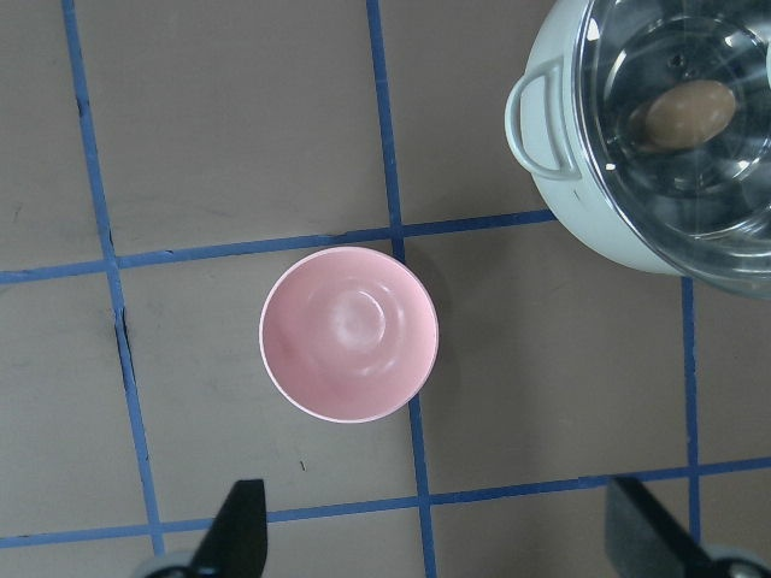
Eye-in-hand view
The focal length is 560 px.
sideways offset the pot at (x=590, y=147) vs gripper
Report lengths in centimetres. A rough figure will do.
Laterally, the pot at (x=590, y=147) lies away from the gripper tips by 10 centimetres to the right.

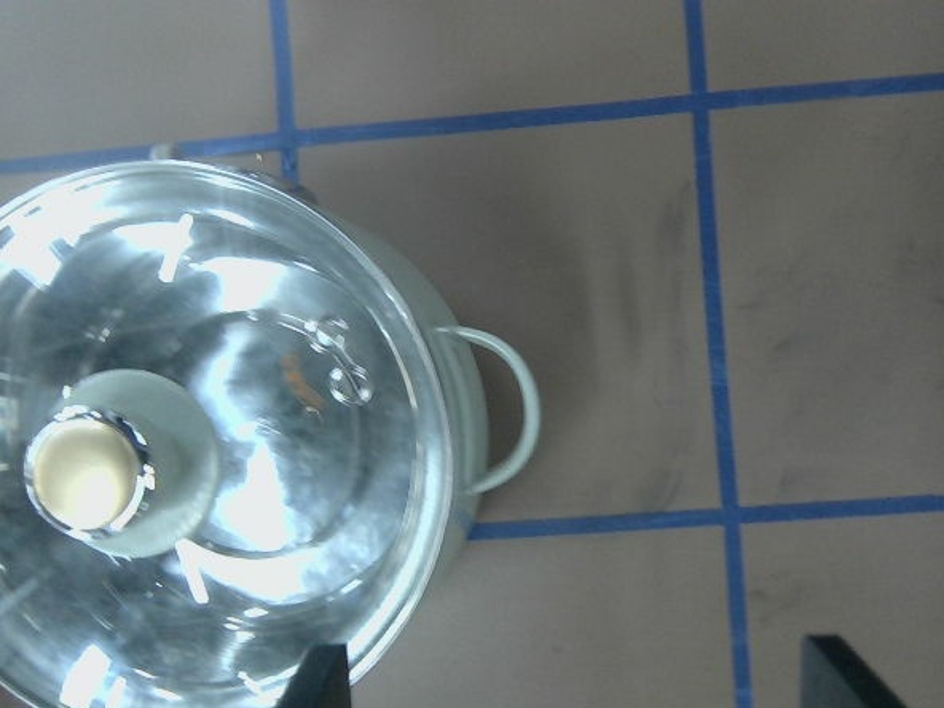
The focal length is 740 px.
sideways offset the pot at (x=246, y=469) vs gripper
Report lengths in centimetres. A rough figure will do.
Laterally, the pot at (x=246, y=469) lies away from the gripper tips by 15 centimetres to the left.

